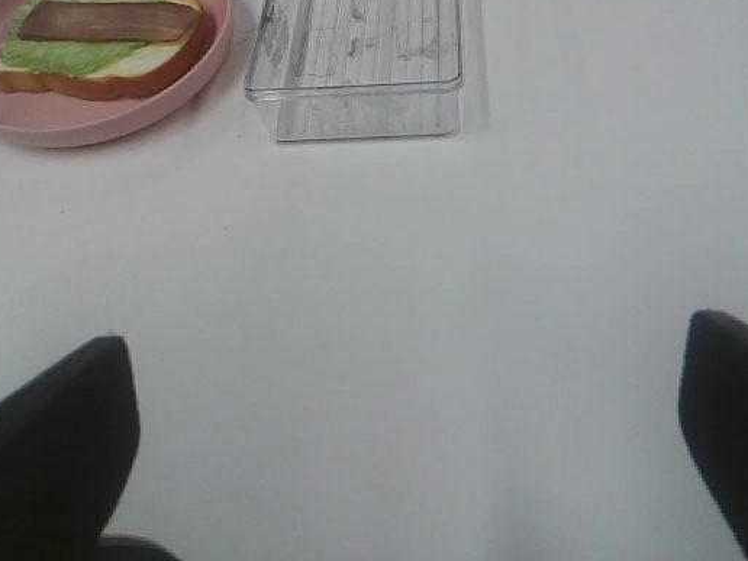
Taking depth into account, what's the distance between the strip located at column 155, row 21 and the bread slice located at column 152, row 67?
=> 1.7 inches
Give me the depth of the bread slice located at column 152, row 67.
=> 19.2 inches
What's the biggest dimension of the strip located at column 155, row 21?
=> 4.8 inches
